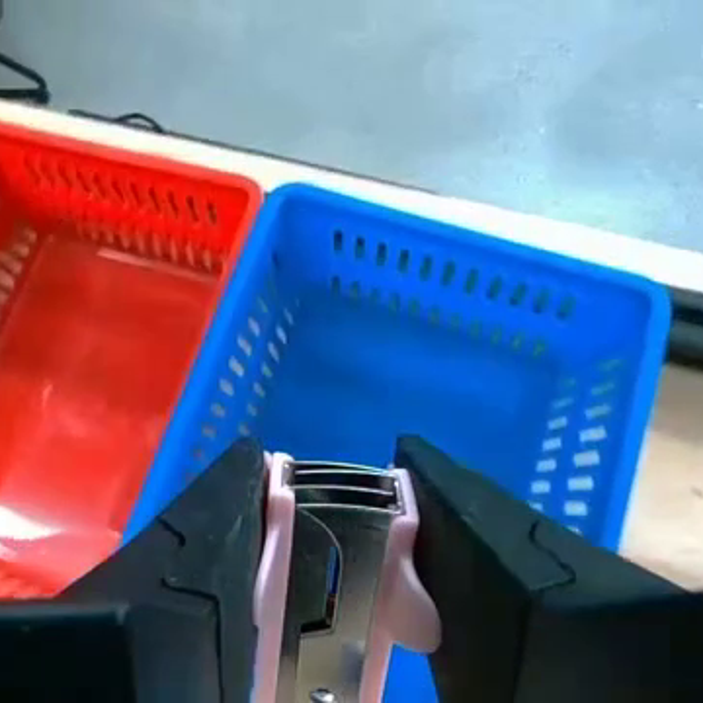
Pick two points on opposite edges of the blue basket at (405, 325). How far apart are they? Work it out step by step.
Physical size ≈ 11.4 cm
Edges: (198, 357), (634, 466)
Size in the image = √((634 − 198)² + (466 − 357)²) = 449 px
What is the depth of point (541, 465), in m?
0.200
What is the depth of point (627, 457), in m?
0.156
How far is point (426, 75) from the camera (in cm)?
127.4
